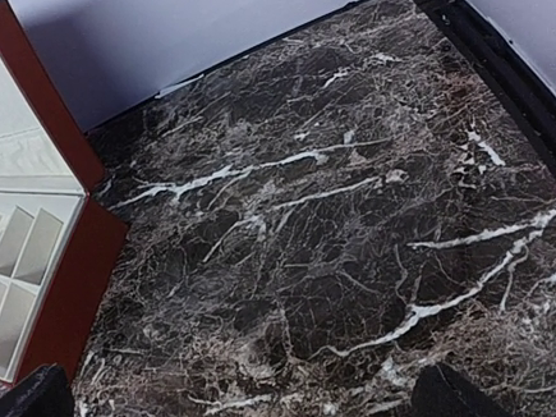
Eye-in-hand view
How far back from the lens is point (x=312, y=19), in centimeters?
I'd say 46.3 centimeters.
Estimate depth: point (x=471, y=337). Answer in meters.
0.240 meters from the camera.
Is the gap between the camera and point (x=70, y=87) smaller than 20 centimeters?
no
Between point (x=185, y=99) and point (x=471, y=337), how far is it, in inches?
Around 14.1 inches.
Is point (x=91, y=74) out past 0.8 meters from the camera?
no
